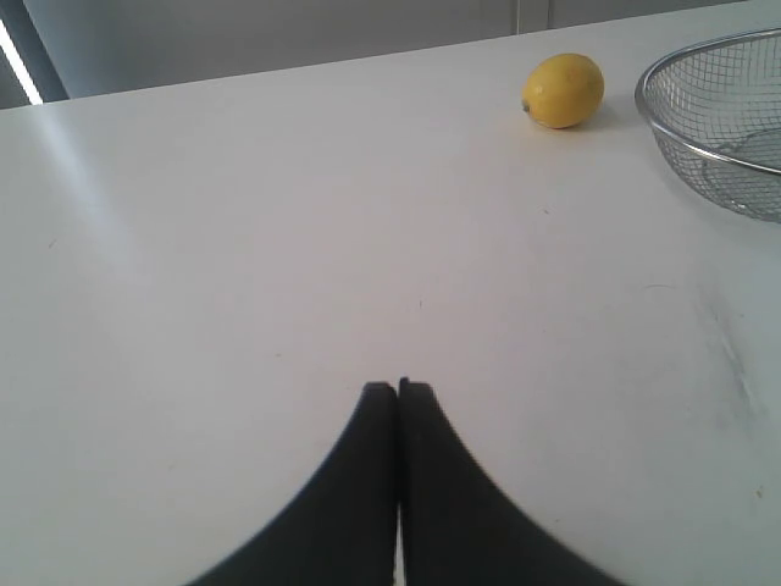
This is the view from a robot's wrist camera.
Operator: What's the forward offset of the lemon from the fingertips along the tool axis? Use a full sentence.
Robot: Moving straight along its axis, the tool tip reaches the level of the lemon after 37.9 cm.
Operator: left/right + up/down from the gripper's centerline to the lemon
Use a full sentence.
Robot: Depth aside, aligning with the lemon needs a move of 13.3 cm to the right and 3.7 cm up.
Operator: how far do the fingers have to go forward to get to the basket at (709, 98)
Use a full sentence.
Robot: The basket lies ahead of the gripper tips, along the gripper axis, by 35.1 cm.
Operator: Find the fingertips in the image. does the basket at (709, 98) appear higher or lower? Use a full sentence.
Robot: In the image, the basket at (709, 98) appears higher than the fingertips.
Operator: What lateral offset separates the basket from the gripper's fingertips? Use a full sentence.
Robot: The lateral shift required before the jaws line up with the basket is 22.9 cm to the right.
